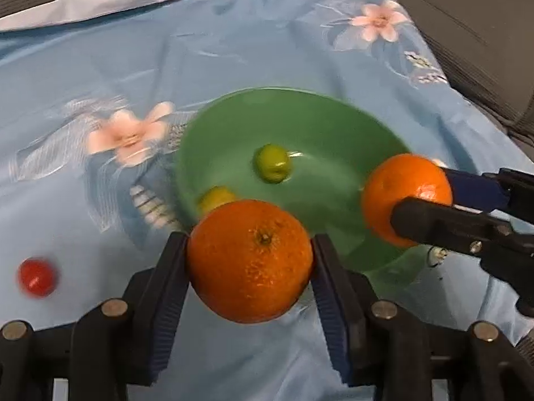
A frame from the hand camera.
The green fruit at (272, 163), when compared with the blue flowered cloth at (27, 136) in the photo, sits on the right.
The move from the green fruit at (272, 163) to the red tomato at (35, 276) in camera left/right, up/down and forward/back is 178mm to the left, 82mm down and 121mm back.
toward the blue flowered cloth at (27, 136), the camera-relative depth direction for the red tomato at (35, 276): farther
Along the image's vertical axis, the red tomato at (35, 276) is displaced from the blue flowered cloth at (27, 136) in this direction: down.
